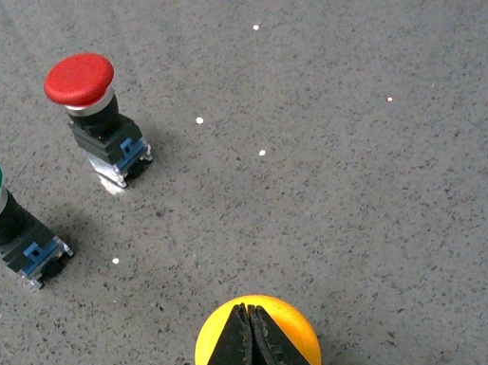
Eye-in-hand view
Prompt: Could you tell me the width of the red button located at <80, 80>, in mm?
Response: 39 mm

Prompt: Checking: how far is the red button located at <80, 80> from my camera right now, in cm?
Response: 20.4 cm

